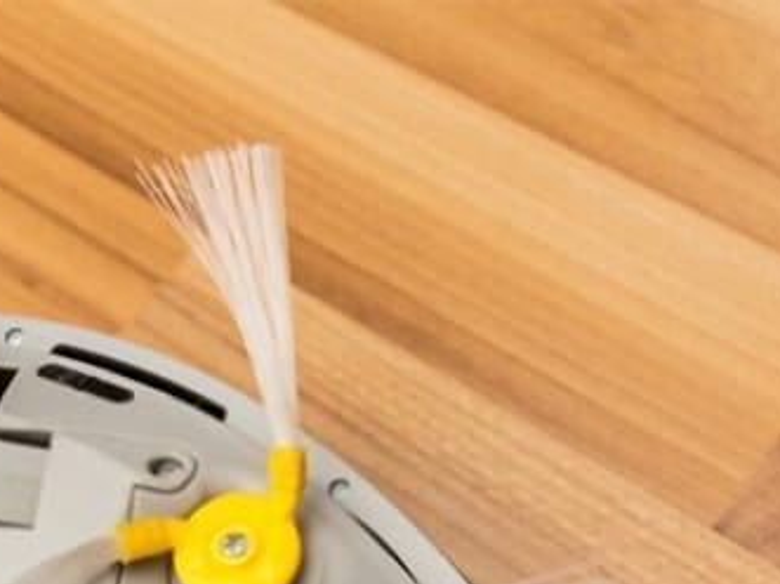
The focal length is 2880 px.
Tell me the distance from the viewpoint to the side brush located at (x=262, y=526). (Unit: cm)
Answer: approximately 53.4 cm
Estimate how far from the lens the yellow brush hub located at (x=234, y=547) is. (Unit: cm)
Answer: approximately 53.2 cm
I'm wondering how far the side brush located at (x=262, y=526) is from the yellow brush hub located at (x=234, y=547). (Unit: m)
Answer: approximately 0.007 m
